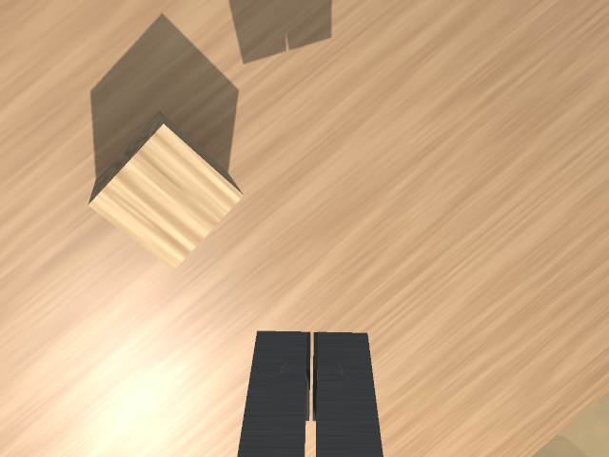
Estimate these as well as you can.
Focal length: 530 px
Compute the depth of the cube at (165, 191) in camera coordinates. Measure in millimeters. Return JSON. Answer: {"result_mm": 185}
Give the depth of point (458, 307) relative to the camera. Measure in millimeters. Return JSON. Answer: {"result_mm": 285}
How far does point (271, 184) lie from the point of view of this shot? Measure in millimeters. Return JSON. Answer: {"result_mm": 234}
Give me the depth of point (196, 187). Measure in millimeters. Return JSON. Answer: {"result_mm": 187}
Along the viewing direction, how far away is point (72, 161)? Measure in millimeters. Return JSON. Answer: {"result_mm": 208}
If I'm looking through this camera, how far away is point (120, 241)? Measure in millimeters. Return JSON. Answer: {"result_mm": 223}
